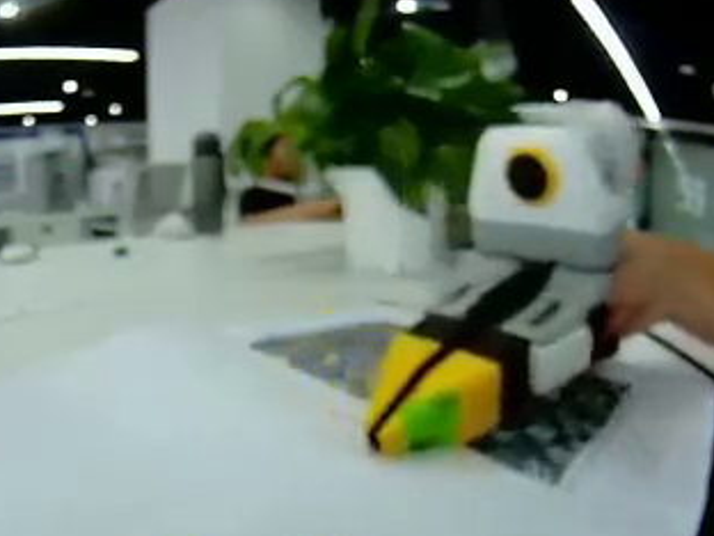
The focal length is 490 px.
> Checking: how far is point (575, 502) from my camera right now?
147mm
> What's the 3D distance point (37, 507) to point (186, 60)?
3583mm
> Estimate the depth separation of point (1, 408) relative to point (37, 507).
65mm
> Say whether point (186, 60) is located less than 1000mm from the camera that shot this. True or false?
False
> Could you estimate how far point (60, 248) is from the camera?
869mm
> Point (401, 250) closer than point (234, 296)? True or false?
False
